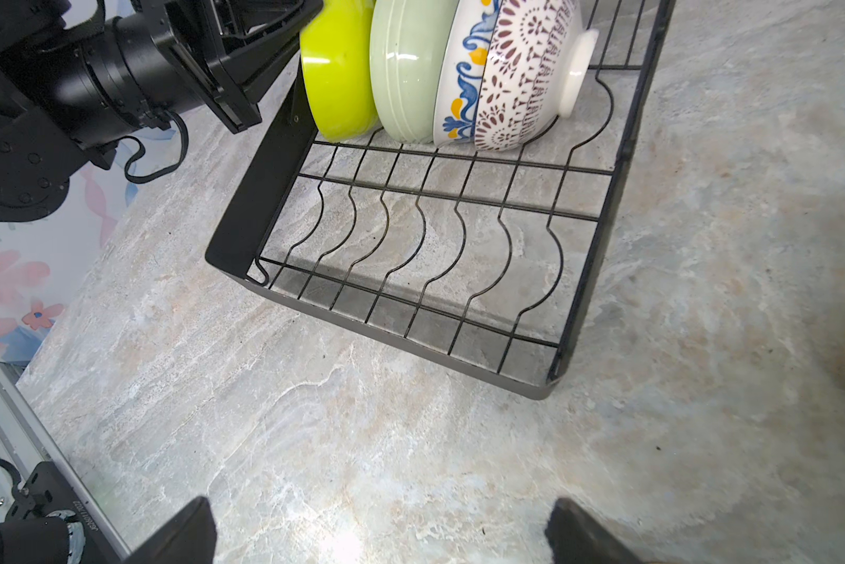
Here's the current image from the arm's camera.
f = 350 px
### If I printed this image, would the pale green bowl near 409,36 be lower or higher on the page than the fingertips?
The pale green bowl near 409,36 is higher in the image.

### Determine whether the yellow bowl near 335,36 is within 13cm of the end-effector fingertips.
no

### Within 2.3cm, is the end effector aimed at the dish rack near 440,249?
no

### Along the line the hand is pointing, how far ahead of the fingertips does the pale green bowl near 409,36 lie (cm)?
It's 24.0cm.

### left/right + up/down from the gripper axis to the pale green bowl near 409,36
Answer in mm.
Move the gripper 14mm right and 140mm up.

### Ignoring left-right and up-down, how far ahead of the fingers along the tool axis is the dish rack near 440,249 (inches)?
Approximately 9.3in.

